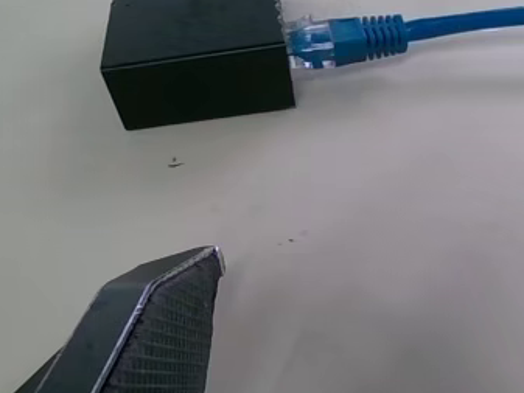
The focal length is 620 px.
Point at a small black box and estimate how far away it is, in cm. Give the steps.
Pixel: (193, 52)
Endpoints: (104, 48), (281, 23)
Span in pixels = √((281 − 104)² + (48 − 23)²) = 179 px
True span ≈ 4.1 cm
Distance from the camera = focal length × true span ÷ span in pixels = 620 × 4.1 ÷ 179 = 14.2 cm
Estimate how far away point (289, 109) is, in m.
0.151
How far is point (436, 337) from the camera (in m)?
0.112
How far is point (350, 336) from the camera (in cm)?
11.2
